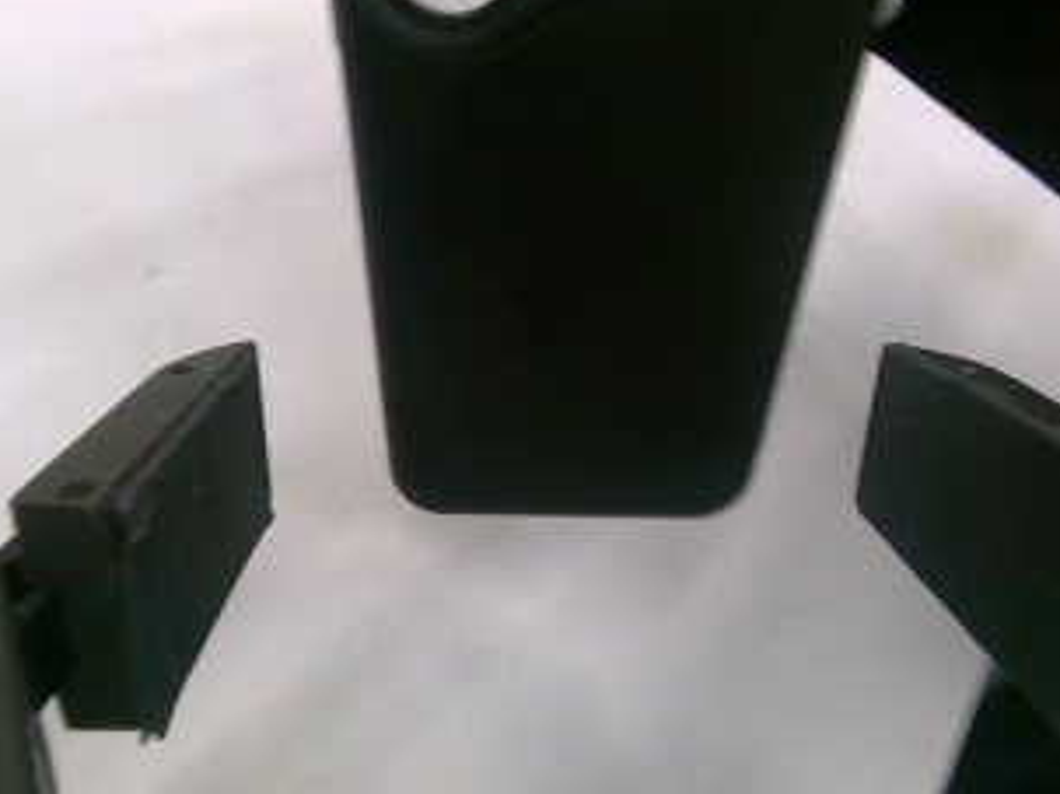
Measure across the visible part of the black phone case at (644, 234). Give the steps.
Real span ≈ 7.3 cm
Edge pixels: (365, 234), (809, 234)
Span in pixels = 809 - 365 = 444 px
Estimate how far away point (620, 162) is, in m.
0.117
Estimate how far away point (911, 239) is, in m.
0.338
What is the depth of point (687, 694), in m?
0.197
